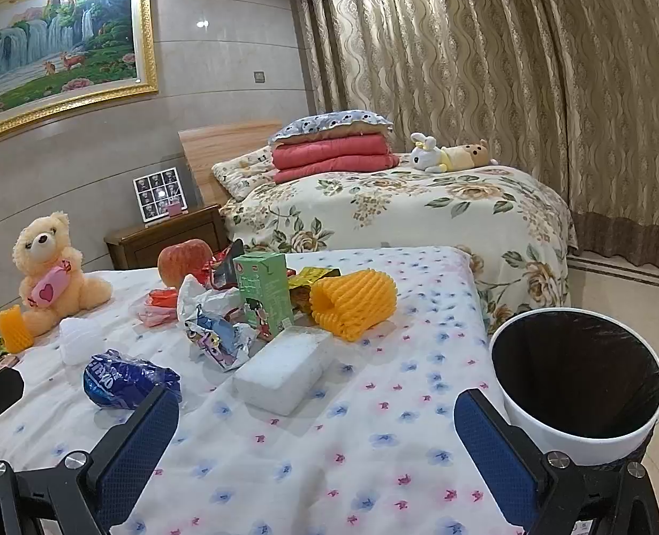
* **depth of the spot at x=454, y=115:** 1.65 metres.
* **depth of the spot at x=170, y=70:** 1.38 metres.
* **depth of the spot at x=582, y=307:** 0.96 metres.
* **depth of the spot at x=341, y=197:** 1.08 metres.
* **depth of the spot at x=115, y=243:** 1.15 metres.
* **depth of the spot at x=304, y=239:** 1.19 metres.
